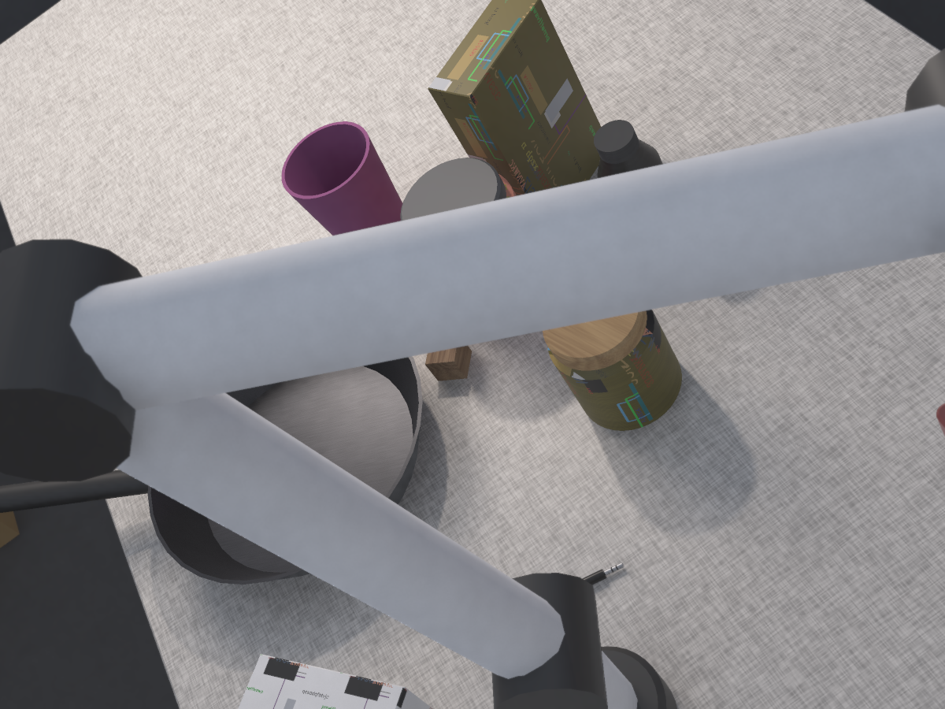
### What's the straight distance from the block near (450, 363) over to the jar near (617, 369)?
A. 175 mm
B. 370 mm
A

### What depth does the camera see the block near (450, 363) at?
A. 670 mm
B. 462 mm
C. 970 mm
C

### What's the spatial distance between the cup near (332, 168) and the box near (519, 99)?
A. 118 mm
B. 199 mm
C. 70 mm
D. 335 mm
B

